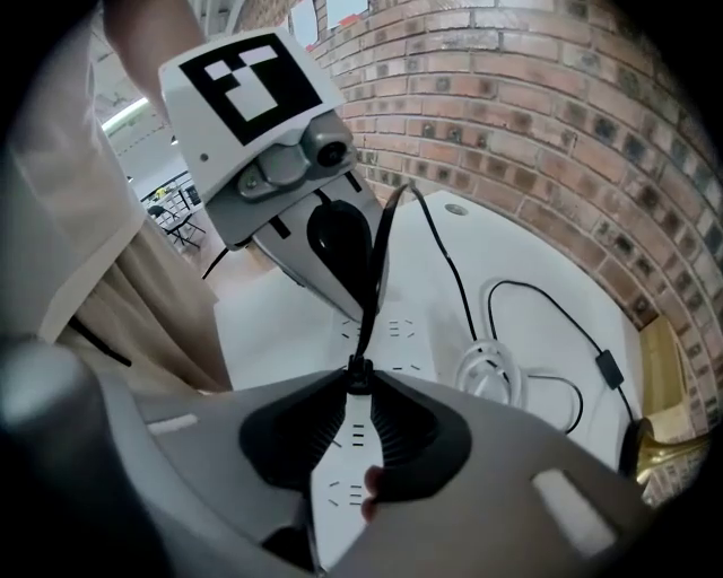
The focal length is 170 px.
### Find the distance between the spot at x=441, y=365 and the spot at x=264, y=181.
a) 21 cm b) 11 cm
a

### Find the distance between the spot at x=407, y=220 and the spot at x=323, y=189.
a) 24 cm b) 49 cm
a

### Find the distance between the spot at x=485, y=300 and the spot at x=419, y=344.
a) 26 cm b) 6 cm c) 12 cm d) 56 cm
c

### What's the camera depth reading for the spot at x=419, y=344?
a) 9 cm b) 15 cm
b

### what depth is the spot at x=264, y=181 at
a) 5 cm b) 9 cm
b

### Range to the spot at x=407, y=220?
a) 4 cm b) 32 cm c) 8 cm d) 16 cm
b

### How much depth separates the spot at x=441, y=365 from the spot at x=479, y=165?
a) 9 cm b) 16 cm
b

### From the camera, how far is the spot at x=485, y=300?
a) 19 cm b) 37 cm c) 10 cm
a

